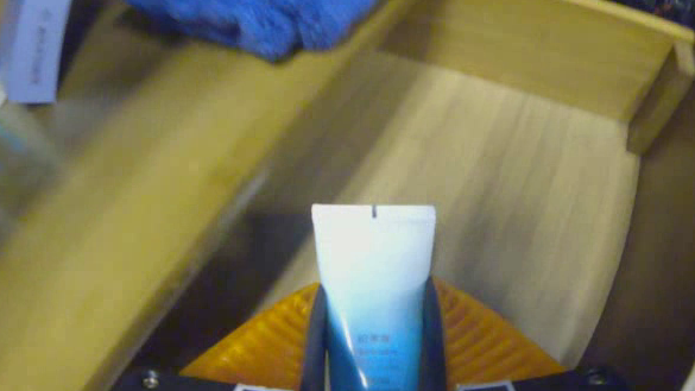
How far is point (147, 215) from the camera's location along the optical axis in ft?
0.483

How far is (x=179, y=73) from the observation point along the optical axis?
7.57 inches

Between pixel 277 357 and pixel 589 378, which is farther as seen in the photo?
pixel 277 357

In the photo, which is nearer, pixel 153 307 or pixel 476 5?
pixel 153 307

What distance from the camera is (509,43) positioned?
0.797 ft

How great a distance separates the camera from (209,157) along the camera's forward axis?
155mm

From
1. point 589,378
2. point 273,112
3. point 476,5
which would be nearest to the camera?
point 589,378

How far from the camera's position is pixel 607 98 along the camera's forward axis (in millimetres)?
235

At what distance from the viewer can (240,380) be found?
0.274 ft

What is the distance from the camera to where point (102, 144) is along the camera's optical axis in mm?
178

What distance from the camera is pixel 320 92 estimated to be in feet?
0.545

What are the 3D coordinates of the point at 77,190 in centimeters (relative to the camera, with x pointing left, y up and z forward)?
(13.8, -0.3, 16.5)

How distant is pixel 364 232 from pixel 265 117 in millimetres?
70

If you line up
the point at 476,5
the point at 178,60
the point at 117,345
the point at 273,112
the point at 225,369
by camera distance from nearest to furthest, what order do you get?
the point at 225,369
the point at 117,345
the point at 273,112
the point at 178,60
the point at 476,5

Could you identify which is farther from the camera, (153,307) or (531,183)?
(531,183)

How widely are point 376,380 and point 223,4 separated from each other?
192 millimetres

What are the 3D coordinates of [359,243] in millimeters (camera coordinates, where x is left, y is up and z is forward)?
(-4, -20, 142)

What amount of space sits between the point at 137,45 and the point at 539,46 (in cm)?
28.6

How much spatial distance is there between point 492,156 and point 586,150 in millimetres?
74

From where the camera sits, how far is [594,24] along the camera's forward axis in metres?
0.188

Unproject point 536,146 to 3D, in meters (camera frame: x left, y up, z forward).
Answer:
(-0.136, 0.037, 0.256)

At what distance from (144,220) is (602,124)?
1.015ft

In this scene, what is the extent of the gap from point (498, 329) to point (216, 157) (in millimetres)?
128
